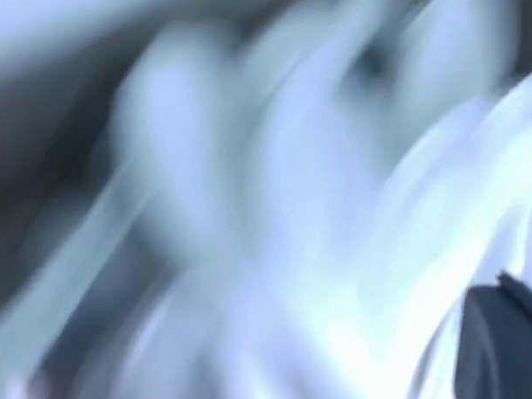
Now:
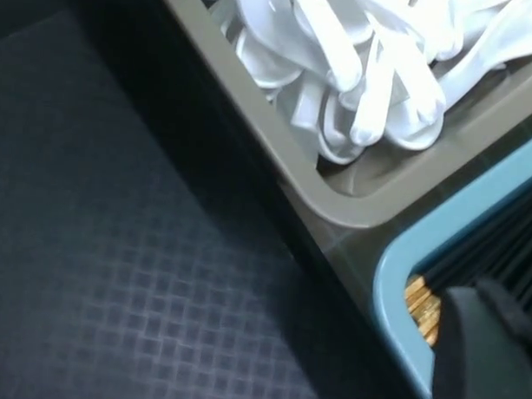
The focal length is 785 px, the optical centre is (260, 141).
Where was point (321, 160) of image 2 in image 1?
out of view
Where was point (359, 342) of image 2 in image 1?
out of view
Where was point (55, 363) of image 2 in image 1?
out of view
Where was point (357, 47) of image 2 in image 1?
out of view
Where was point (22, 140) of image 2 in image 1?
out of view
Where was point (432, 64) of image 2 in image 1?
out of view
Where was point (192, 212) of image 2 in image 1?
out of view
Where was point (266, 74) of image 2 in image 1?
out of view
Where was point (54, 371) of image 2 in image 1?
out of view
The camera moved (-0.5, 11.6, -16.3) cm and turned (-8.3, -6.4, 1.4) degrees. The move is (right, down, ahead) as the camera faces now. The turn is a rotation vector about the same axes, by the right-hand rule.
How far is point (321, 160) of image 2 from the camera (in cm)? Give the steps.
Same point in image 1: out of view, so can't triangulate
Estimated depth: about 44.7 cm
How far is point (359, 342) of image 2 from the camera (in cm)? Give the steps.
Same point in image 1: out of view, so can't triangulate
Estimated depth: about 44.4 cm
